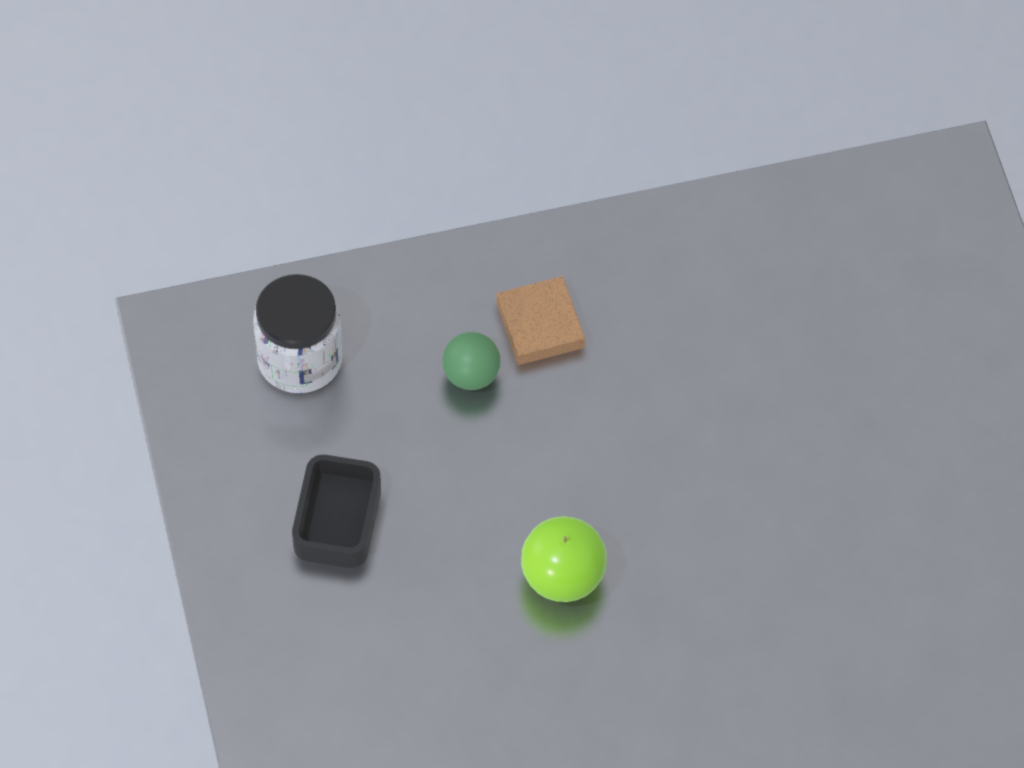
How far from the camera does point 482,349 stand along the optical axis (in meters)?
3.523

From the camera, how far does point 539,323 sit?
3.577m

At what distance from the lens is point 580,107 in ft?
15.548

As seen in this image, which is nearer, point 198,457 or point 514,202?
point 198,457

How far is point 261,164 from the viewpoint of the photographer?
469.2cm

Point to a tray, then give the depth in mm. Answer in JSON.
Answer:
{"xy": [336, 511], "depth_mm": 3496}

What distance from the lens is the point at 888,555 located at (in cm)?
348.2

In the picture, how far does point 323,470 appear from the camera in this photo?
3.509 metres

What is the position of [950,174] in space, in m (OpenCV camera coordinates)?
(0.443, -0.212, 3.689)

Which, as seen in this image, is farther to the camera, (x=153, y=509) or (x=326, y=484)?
(x=153, y=509)

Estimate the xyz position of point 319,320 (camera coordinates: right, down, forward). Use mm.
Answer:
(-184, -61, 3484)

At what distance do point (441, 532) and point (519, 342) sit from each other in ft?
0.695

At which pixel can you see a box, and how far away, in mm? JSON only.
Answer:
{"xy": [540, 320], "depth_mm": 3579}

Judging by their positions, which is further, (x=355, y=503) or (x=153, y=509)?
(x=153, y=509)

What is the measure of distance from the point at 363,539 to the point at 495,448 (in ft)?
0.565

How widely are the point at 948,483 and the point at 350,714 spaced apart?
0.621 m

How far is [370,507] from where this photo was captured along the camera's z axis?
3466 mm

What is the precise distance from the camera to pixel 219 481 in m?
3.513

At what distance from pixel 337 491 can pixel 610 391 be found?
0.287m
